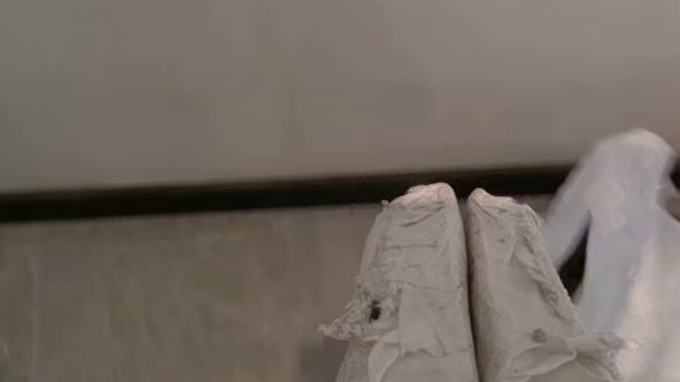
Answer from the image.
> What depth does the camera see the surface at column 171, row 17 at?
Close to 653 mm.
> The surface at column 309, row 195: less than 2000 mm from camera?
Yes.
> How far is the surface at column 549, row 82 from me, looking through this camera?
Approximately 720 mm.
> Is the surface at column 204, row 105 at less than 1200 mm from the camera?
Yes.
